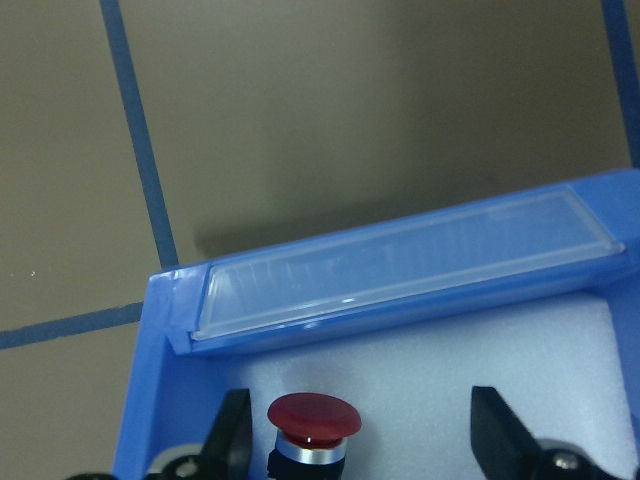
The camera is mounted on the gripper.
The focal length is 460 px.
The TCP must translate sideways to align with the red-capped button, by 0.6 inches to the left.
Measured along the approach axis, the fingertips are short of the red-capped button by 0.7 inches.
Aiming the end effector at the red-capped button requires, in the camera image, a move down.
